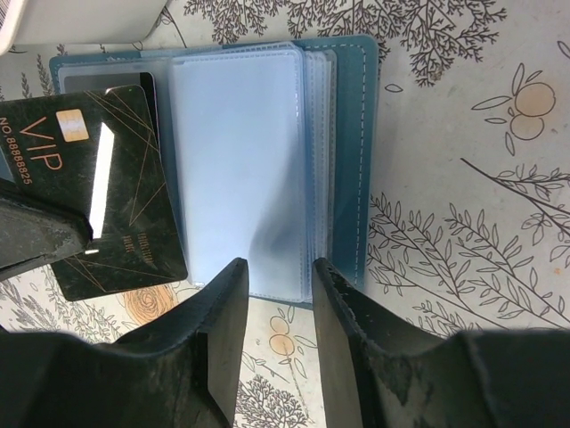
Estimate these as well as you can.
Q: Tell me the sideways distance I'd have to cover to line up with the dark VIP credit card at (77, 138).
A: 0.075 meters left
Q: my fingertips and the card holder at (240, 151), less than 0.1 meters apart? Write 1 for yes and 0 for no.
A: 1
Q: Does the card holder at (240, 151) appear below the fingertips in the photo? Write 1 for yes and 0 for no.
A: 0
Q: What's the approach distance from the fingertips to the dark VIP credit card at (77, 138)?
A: 0.031 meters
